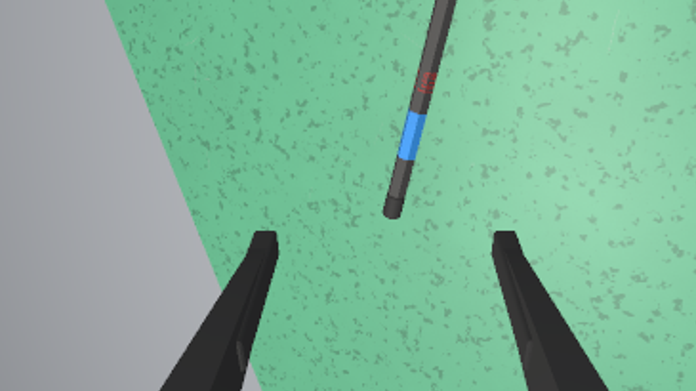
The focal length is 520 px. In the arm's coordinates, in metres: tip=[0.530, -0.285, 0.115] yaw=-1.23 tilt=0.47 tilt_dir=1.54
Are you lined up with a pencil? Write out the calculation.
Pencil: at (424, 88)
Where the gripper would land: (475, 152)
Offset right in the image ≈ -0.021 m
Offset up in the image ≈ 0.028 m
Image right, in the arm's axes = (cos(yaw), sin(yaw)) = (cos(-1.23), sin(-1.23)) = (0.334, -0.942)
Image up, in the arm's axes = (-sin(yaw), cos(yaw)) = (0.942, 0.334)
Move = offset right × image right + offset up × image up = -0.021 × (0.334, -0.942) + 0.028 × (0.942, 0.334) = (0.019, 0.029) m
Goal = tip + move = (0.530, -0.285) + (0.019, 0.029) = (0.549, -0.256) m
Length of the move = √(0.019² + 0.029²) = 0.035 m
Lined up (within 0.02 m)? 0.035 ≥ 0.02, so no
